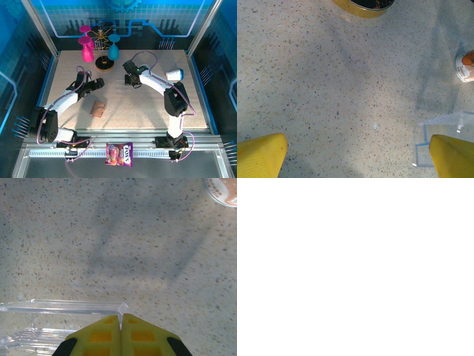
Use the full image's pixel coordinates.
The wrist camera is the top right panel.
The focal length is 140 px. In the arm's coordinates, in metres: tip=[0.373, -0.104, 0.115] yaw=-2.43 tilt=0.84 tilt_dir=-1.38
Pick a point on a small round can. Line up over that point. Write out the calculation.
Small round can: pixel (466, 66)
Spot straight below the gripper: (318, 132)
Offset right in the image ≈ 0.326 m
Offset up in the image ≈ 0.138 m
Image right, in the arm's axes = (cos(yaw), sin(yaw)) = (cos(-2.43), sin(-2.43)) = (-0.757, -0.653)
Image up, in the arm's axes = (-sin(yaw), cos(yaw)) = (0.653, -0.757)
Move = offset right · image right + offset up · image up = 0.326 · (-0.757, -0.653) + 0.138 · (0.653, -0.757) = (-0.157, -0.317) m
Goal = tip + move = (0.373, -0.104) + (-0.157, -0.317) = (0.216, -0.421) m
Distance to move = √((-0.157)² + (-0.317)²) = 0.354 m
Already lined up (within 0.02 m)? 0.354 ≥ 0.02, so no
